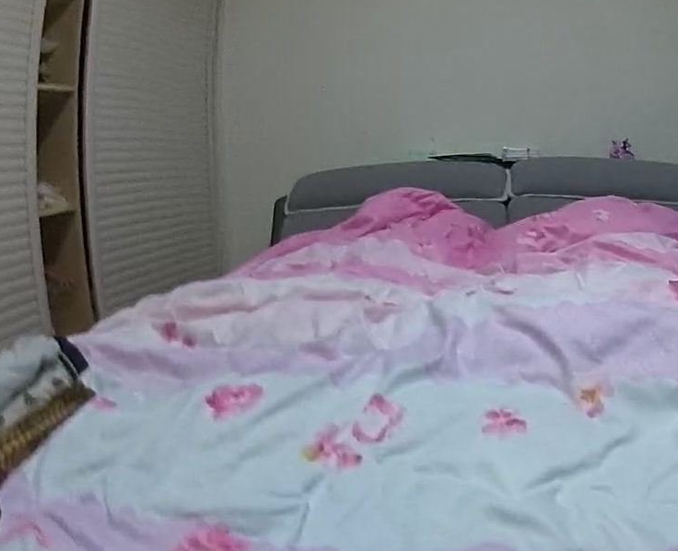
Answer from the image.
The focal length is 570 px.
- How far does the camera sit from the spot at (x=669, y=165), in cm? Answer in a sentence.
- From the lens, the spot at (x=669, y=165) is about 195.8 cm away.
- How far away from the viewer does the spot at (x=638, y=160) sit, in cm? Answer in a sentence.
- Looking through the camera, the spot at (x=638, y=160) is about 201.4 cm away.
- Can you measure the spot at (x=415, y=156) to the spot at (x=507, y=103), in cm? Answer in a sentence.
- The actual distance between the spot at (x=415, y=156) and the spot at (x=507, y=103) is close to 45.1 cm.
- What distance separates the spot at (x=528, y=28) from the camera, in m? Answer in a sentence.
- The camera is separated from the spot at (x=528, y=28) by 2.227 m.
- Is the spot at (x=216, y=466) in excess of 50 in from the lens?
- No
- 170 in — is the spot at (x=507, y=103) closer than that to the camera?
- Yes
